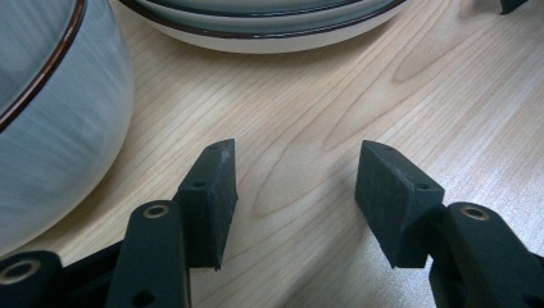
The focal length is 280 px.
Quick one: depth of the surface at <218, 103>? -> 13.0 centimeters
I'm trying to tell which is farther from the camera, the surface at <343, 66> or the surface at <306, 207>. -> the surface at <343, 66>
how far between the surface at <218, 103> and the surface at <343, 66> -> 6.3 centimeters
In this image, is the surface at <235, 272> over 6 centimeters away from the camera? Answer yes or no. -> yes
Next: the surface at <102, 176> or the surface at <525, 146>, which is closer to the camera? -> the surface at <102, 176>
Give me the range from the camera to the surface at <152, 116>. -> 12.9 centimeters
